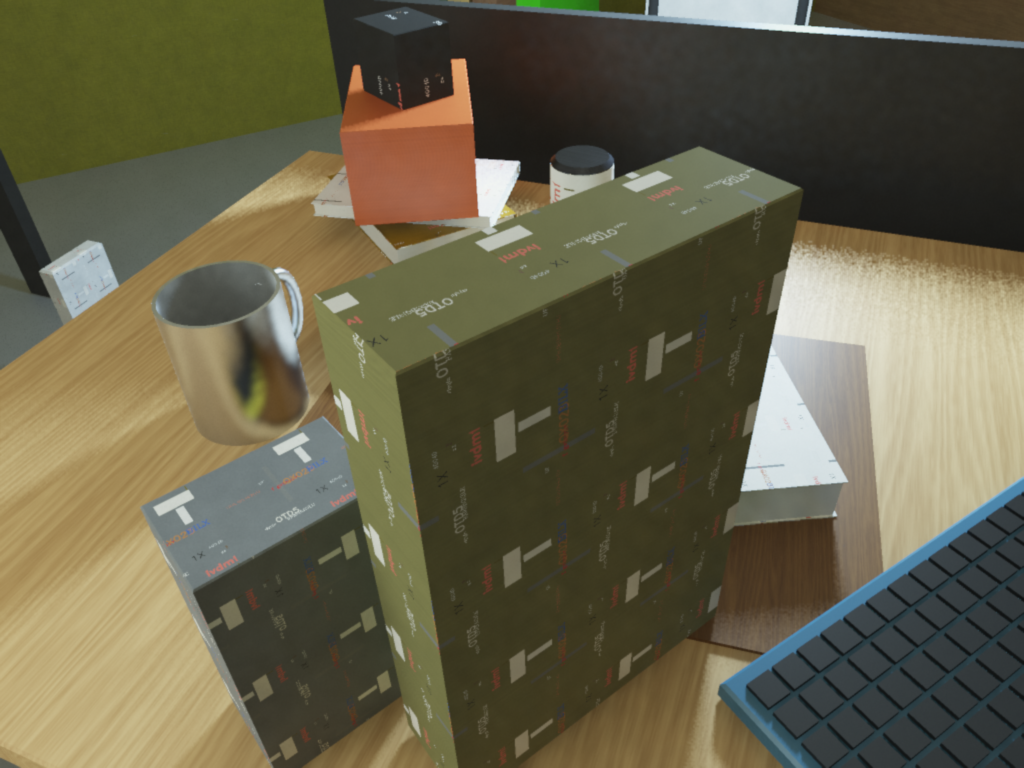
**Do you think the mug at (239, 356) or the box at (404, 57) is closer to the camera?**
the mug

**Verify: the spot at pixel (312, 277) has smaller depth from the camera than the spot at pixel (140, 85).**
yes

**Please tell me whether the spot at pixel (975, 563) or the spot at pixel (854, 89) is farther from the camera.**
the spot at pixel (854, 89)

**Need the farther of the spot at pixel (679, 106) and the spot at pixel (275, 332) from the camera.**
the spot at pixel (679, 106)

